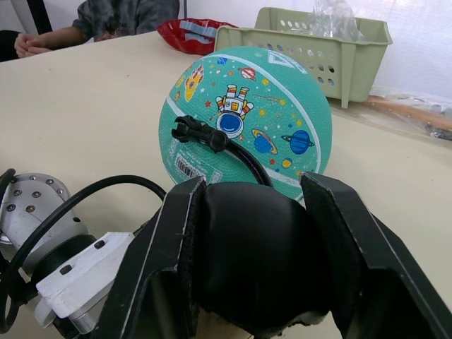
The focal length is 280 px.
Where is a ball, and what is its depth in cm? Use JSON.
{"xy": [253, 93], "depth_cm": 21.6}
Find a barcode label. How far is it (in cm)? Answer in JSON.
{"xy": [182, 165], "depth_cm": 23.5}
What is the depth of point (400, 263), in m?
0.06
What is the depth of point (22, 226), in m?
0.19
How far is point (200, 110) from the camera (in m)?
0.22
